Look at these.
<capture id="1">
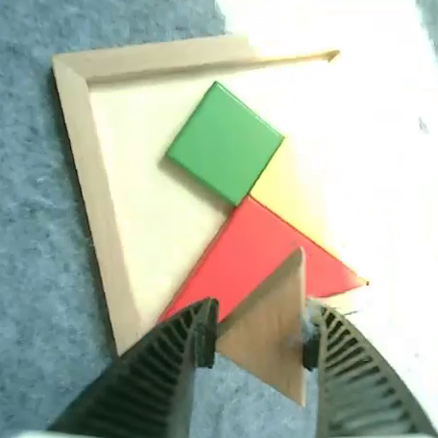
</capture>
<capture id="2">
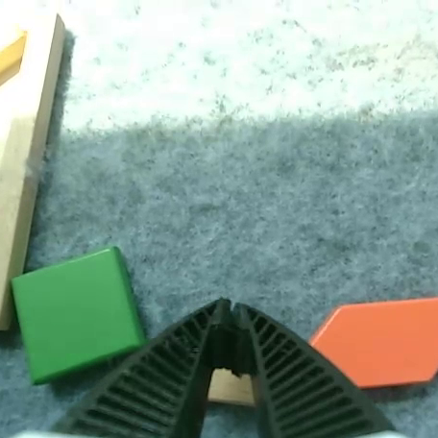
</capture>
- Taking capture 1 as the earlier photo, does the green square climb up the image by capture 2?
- No
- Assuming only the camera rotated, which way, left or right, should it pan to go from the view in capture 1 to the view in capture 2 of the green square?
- Right
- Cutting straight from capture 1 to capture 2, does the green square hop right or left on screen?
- Left
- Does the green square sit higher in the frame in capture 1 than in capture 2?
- Yes
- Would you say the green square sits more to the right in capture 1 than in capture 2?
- Yes
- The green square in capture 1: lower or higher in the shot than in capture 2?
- Higher
